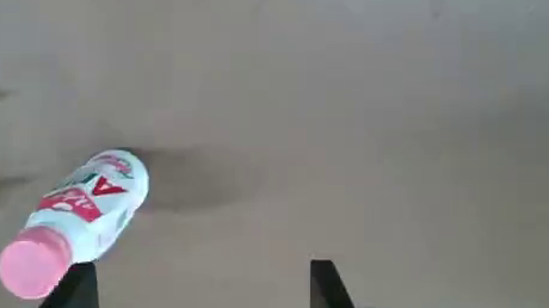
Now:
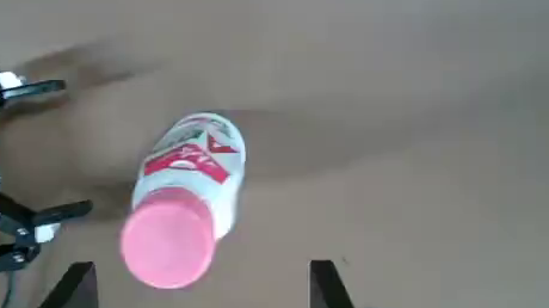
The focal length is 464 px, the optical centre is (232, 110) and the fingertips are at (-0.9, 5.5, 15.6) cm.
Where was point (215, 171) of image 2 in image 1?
[89, 212]
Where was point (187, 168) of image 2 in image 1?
[63, 210]
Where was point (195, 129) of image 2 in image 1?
[92, 171]
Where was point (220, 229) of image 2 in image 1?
[77, 258]
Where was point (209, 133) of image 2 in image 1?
[103, 175]
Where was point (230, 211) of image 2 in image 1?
[100, 241]
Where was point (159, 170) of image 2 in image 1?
[44, 208]
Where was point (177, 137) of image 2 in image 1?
[76, 176]
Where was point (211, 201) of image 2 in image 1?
[73, 237]
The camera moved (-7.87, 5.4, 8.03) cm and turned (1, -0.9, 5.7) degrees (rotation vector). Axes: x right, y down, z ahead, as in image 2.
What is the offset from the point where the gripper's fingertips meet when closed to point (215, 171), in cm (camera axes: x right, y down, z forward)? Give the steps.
Match in image 1: (89, 212)
Lens distortion: small
Corrected for the turn = (89, 212) rotated by (-1, 0.9, -5.7) degrees = (108, 233)
Disparity in x = 108 - 215 = -107 px
Pixels from centre = 108 - 232 = -124 px
Depth = (focal length * move right - pixels from centre * move ahead) / disparity = (464 * (-7.87) - (-124) * 8.03) / (-107) = (-3651.68 - (-995.72)) / (-107) = -2655.96 / (-107) = 24.8 cm
Right of the camera = (x - centre x) * depth / focal length = (215 - 232) * 24.8 / 464 = -0.9 cm
Down from the camera = (y - centre y) * depth / focal length = (171 - 110) * 24.8 / 464 = 3.3 cm
From the fingertips = (right, down, depth) - fingertips = (-0.9, 3.3, 24.8) - (-0.9, 5.5, 15.6) = (0.0, -2.2, 9.2) cm
Between the fingers? no
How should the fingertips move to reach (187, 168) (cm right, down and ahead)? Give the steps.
Match in image 1: (63, 210)
Lens distortion: small
Corrected for the turn = (63, 210) rotated by (-1, 0.9, -5.7) degrees = (82, 234)
Disparity in x = 82 - 187 = -105 px
Pixels from centre = 82 - 232 = -150 px
Depth = (focal length * move right - pixels from centre * move ahead) / disparity = (464 * (-7.87) - (-150) * 8.03) / (-105) = (-3651.68 - (-1204.5)) / (-105) = -2447.18 / (-105) = 23.3 cm
Right of the camera = (x - centre x) * depth / focal length = (187 - 232) * 23.3 / 464 = -2.3 cm
Down from the camera = (y - centre y) * depth / focal length = (168 - 110) * 23.3 / 464 = 2.9 cm
From the fingertips = (right, down, depth) - fingertips = (-2.3, 2.9, 23.3) - (-0.9, 5.5, 15.6) = (-1.4, -2.6, 7.7) cm
Between the fingers? no
